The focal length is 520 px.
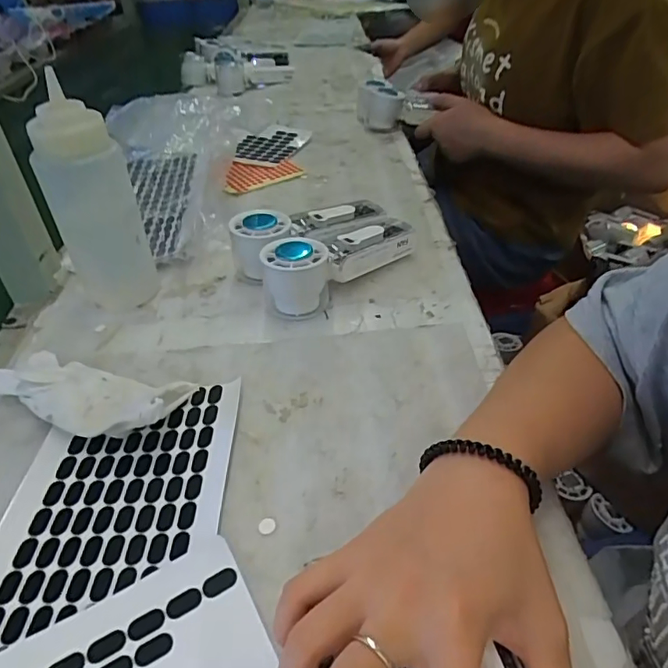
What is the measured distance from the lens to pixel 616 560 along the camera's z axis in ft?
1.435

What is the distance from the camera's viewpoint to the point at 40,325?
46.4cm

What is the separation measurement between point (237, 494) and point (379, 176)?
0.506 meters

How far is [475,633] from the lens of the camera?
19.6 centimetres

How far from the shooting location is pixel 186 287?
503 mm

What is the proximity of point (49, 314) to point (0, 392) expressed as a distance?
10.6 centimetres

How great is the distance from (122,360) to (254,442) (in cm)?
15.2

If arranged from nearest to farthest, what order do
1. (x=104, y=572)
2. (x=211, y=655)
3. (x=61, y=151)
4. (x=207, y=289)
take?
(x=211, y=655), (x=104, y=572), (x=61, y=151), (x=207, y=289)

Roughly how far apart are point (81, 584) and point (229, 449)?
0.112 meters

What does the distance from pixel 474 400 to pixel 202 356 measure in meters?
0.219

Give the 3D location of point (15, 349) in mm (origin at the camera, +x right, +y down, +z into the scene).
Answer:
(-278, 13, 452)

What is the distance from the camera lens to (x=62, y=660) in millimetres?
247

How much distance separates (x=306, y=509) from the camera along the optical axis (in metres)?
0.310

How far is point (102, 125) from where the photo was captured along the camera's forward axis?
16.11 inches

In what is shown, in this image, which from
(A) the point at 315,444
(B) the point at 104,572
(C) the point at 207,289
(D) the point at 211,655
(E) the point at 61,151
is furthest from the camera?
(C) the point at 207,289

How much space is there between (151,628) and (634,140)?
2.654 ft

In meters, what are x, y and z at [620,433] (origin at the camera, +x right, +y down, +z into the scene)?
(0.183, 0.063, 0.331)

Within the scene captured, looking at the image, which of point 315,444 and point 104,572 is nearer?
point 104,572

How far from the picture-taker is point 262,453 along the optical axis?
346 mm

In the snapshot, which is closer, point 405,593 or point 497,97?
point 405,593

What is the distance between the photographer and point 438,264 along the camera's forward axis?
521 millimetres

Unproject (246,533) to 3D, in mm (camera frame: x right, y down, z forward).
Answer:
(-50, 115, 299)

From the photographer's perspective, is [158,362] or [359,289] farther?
[359,289]
